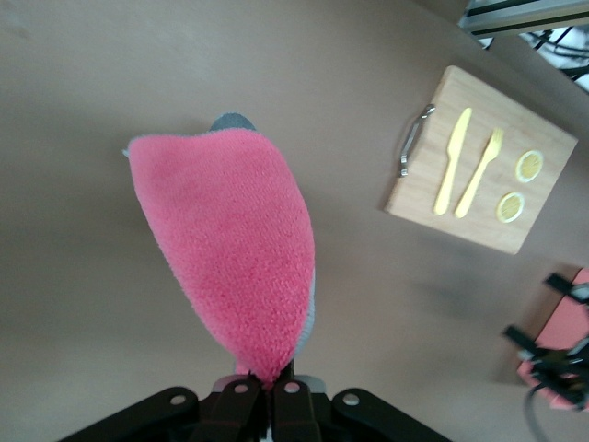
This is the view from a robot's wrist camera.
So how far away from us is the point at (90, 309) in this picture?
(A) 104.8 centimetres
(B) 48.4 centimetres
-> (B)
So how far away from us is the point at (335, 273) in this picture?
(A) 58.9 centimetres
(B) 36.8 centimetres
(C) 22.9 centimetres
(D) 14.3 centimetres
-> (A)
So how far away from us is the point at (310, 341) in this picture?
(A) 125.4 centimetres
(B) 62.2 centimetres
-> (B)
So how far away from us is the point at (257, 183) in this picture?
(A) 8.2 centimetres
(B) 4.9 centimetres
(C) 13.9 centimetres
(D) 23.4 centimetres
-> (C)
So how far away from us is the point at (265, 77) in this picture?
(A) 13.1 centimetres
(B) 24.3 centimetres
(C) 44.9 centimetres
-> (C)
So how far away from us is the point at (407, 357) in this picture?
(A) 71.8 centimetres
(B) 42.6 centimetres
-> (A)
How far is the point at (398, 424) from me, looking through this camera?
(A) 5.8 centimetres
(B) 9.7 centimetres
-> (B)
